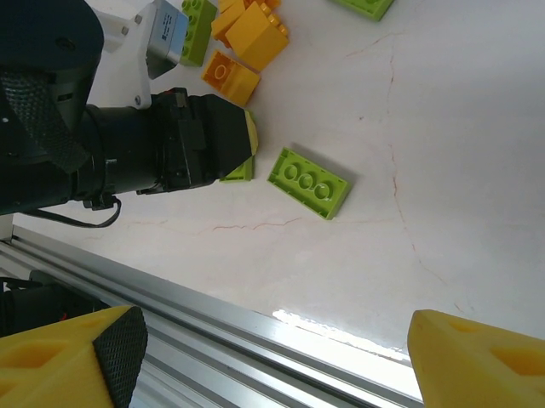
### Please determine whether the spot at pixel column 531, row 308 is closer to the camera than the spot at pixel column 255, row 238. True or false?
True

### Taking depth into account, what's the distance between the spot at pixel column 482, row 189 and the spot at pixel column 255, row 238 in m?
0.174

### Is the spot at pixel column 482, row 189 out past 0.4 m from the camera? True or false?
False

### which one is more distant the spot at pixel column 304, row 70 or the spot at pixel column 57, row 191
spot at pixel column 304, row 70

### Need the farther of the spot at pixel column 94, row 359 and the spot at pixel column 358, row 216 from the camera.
spot at pixel column 358, row 216

